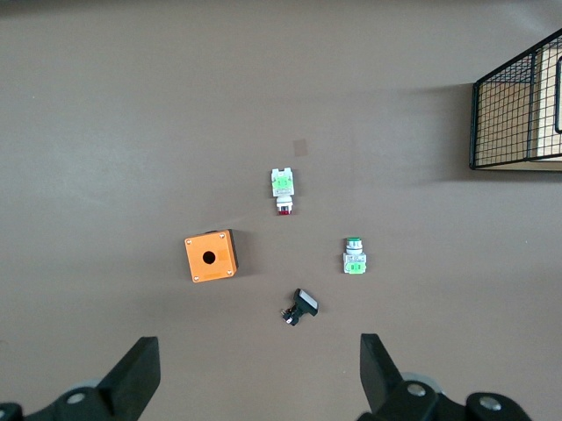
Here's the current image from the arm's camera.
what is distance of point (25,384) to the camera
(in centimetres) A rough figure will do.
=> 66 centimetres
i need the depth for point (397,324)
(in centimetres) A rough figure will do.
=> 64 centimetres
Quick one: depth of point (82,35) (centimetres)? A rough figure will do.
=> 62 centimetres
